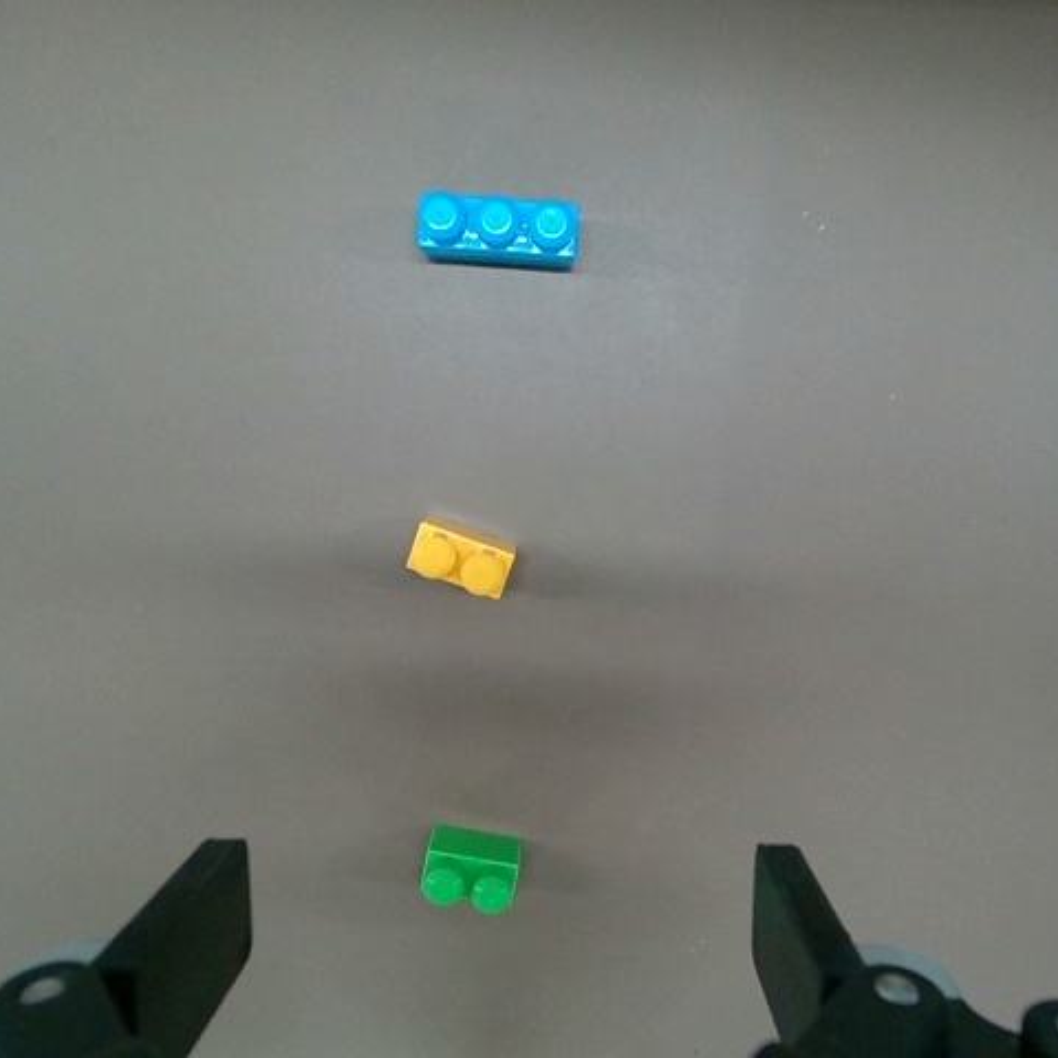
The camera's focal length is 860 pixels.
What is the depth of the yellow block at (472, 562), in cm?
53.0
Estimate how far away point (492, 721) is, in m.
0.592
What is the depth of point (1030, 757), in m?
0.607
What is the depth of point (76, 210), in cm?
53.4
